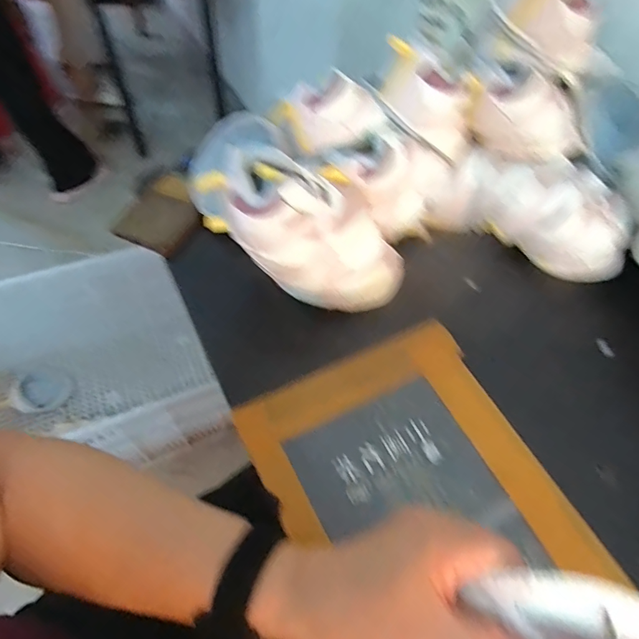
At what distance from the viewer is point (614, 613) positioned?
0.20 meters

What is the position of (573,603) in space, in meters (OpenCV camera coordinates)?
(0.120, 0.134, 0.208)

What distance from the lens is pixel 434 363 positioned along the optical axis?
40.3cm

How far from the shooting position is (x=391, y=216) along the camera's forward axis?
45.7 centimetres

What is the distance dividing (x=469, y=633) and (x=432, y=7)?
1.995 feet

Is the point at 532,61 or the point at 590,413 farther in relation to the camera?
the point at 590,413

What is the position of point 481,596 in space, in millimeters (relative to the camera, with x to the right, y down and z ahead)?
(83, 143, 228)

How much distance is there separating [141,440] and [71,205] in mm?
1084

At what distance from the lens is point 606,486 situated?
1.625 ft

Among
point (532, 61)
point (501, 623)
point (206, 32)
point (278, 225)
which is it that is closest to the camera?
point (501, 623)

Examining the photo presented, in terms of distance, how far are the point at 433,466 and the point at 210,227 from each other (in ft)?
0.92

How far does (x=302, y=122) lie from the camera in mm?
420

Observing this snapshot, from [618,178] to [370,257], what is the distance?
308mm

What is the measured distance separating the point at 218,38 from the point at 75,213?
831 millimetres

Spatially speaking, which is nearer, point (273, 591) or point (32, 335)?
point (273, 591)

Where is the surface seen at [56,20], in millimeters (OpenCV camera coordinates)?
(-959, -1091, 1613)

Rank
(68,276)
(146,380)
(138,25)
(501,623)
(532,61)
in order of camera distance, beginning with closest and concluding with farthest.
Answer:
1. (501,623)
2. (532,61)
3. (68,276)
4. (146,380)
5. (138,25)

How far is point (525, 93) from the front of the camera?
16.21 inches

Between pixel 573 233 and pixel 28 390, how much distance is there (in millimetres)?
1214

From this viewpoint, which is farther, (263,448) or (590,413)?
(590,413)

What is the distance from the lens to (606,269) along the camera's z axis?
0.47m

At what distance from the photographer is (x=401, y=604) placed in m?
0.21

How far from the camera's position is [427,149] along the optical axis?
1.387ft
